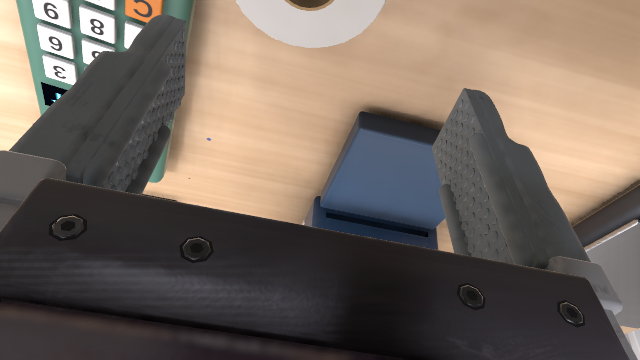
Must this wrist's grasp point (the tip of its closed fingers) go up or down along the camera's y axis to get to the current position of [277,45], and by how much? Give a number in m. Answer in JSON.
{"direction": "up", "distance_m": 0.057}

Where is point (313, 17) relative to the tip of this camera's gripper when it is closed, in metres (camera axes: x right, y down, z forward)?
(-0.004, -0.042, 0.043)

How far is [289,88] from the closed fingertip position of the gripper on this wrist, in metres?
0.166

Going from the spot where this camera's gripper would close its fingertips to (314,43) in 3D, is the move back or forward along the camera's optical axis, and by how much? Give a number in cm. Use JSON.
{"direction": "forward", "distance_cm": 5.4}

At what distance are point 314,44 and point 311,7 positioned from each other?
2.0 centimetres

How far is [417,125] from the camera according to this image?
32.7 centimetres

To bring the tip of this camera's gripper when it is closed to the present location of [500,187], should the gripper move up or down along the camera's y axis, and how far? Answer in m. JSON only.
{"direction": "down", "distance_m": 0.034}

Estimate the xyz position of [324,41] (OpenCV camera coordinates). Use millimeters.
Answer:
(2, -67, 203)

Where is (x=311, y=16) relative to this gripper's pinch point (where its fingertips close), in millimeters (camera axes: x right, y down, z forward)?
(-4, -43, 42)

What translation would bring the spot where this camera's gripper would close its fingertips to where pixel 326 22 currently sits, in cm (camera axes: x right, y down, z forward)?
(0.2, -4.1, 4.4)

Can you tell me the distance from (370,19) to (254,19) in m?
0.054

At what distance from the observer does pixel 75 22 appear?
244mm

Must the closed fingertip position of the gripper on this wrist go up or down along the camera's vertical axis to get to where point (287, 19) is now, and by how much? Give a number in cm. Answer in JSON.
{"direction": "up", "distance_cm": 4.2}

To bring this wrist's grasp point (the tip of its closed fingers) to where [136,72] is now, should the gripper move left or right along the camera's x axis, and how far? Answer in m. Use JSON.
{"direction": "left", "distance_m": 0.047}

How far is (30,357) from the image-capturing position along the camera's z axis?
4.6 cm

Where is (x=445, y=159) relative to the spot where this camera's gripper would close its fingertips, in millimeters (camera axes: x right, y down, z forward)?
(44, 25, 0)

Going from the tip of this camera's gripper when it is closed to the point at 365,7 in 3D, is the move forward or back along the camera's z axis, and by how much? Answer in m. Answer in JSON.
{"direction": "forward", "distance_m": 0.037}

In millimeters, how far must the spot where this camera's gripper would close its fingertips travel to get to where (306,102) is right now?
173

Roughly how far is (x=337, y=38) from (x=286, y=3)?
1.14 inches

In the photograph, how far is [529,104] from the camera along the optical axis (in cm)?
30.5
